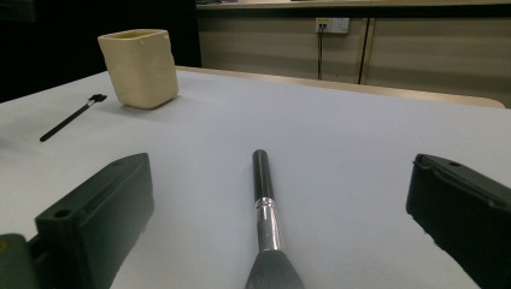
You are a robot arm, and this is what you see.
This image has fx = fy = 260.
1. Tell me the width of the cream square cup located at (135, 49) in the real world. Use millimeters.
97
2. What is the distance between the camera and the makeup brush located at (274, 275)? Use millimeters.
146
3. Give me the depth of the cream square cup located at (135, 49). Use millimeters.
363
